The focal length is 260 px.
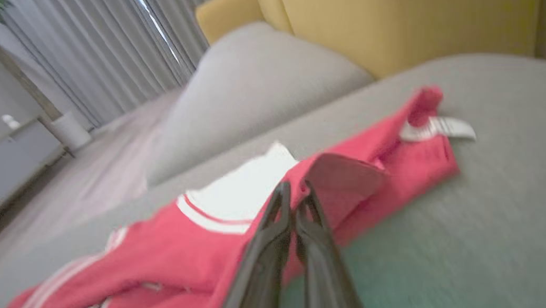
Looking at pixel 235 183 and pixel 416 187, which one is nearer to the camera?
pixel 416 187

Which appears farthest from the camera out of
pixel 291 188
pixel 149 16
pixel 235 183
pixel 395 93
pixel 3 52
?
pixel 149 16

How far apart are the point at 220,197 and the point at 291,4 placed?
117.4 cm

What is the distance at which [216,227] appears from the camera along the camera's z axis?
20.7 centimetres

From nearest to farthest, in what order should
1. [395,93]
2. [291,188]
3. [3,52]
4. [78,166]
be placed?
[291,188], [395,93], [78,166], [3,52]

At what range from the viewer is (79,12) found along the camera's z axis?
3.05 meters

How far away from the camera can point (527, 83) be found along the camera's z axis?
238 millimetres

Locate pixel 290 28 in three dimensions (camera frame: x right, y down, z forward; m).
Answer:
(0.096, -0.688, 1.459)

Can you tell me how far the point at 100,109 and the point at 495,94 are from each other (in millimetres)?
4133

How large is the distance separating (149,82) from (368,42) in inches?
136.76

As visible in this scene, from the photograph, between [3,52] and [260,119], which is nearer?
[260,119]

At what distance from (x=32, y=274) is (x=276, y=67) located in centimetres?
62.0

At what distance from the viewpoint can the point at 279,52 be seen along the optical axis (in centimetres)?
85.7

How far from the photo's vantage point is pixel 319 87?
53.6 centimetres

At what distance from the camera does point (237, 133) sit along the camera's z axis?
0.54m

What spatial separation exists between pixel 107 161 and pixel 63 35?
2097 millimetres

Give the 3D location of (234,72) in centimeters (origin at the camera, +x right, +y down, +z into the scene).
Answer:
(-11.8, -25.3, 83.9)

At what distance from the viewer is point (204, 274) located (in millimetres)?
158

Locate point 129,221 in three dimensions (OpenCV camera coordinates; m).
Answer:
(-0.179, 0.084, 0.331)

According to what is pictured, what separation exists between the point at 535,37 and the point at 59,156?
12.065ft

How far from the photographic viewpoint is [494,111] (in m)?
0.22

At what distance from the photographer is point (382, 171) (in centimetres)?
17.2

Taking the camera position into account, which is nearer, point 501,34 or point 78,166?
point 501,34
